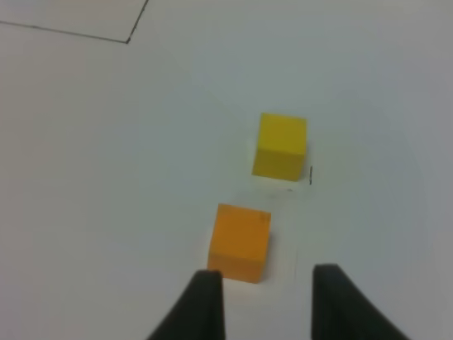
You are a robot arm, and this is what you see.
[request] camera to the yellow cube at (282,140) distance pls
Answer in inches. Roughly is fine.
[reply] 16
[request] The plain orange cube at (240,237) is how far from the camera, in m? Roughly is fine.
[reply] 0.35
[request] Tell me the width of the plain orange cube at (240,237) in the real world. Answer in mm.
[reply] 39
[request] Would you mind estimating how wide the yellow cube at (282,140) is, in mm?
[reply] 40
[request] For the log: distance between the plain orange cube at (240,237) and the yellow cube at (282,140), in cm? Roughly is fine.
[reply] 10
